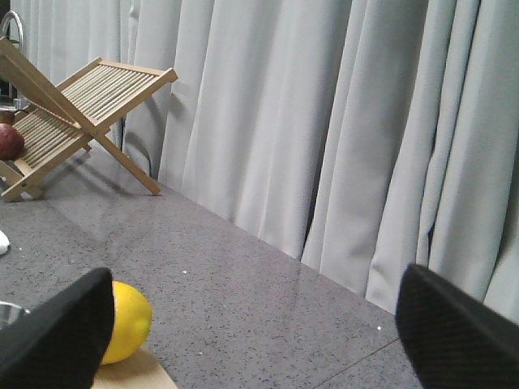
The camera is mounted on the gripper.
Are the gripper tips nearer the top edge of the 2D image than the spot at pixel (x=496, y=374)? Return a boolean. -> True
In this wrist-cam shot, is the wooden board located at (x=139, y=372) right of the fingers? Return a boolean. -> False
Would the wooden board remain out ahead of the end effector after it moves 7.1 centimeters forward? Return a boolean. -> True
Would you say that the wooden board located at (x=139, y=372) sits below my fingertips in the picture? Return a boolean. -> True
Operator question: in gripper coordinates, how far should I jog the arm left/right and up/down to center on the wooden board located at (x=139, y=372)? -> 10.0 centimeters left and 19.0 centimeters down
